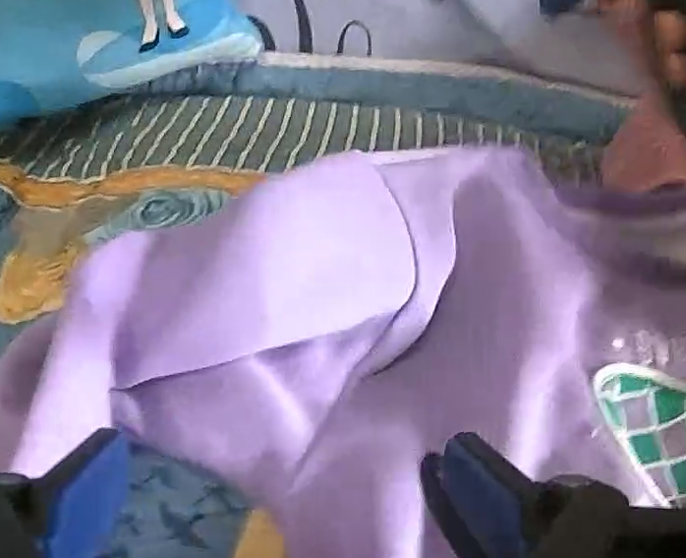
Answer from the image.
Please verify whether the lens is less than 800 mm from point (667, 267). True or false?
true
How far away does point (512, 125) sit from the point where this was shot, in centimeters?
Depth: 56.0 cm.
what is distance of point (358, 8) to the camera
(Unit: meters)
Point (358, 8) sits about 0.564 m away.
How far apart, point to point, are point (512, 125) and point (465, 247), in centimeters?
It comes to 24.4 cm.
